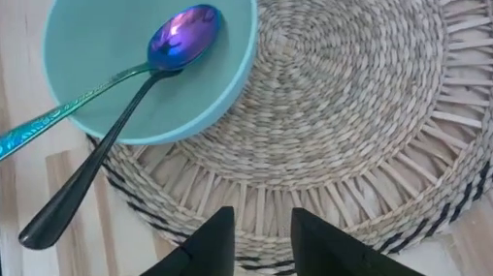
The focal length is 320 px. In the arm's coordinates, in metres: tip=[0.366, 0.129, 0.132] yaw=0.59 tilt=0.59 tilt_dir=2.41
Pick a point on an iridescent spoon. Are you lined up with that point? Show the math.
Iridescent spoon: pixel (88, 98)
Going straight down, the gripper lands at: (278, 227)
Offset right in the image ≈ -0.120 m
Offset up in the image ≈ 0.083 m
Image right, in the arm's axes = (cos(yaw), sin(yaw)) = (cos(0.59), sin(0.59)) = (0.831, 0.556)
Image up, in the arm's axes = (-sin(yaw), cos(yaw)) = (-0.556, 0.831)
Move = offset right · image right + offset up · image up = -0.120 · (0.831, 0.556) + 0.083 · (-0.556, 0.831) = (-0.146, 0.002) m
Goal = tip + move = (0.366, 0.129) + (-0.146, 0.002) = (0.220, 0.131) m
Length of the move = √((-0.146)² + 0.002²) = 0.146 m
Lined up (within 0.02 m)? 0.146 ≥ 0.02, so no
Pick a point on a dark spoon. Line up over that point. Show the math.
Dark spoon: pixel (85, 184)
Going straight down, the gripper lands at: (278, 227)
Offset right in the image ≈ -0.100 m
Offset up in the image ≈ 0.021 m
Image right, in the arm's axes = (cos(yaw), sin(yaw)) = (cos(0.59), sin(0.59)) = (0.831, 0.556)
Image up, in the arm's axes = (-sin(yaw), cos(yaw)) = (-0.556, 0.831)
Move = offset right · image right + offset up · image up = -0.100 · (0.831, 0.556) + 0.021 · (-0.556, 0.831) = (-0.095, -0.038) m
Goal = tip + move = (0.366, 0.129) + (-0.095, -0.038) = (0.271, 0.091) m
Length of the move = √((-0.095)² + (-0.038)²) = 0.102 m
Lined up before the move (within 0.02 m)? 0.102 ≥ 0.02, so no
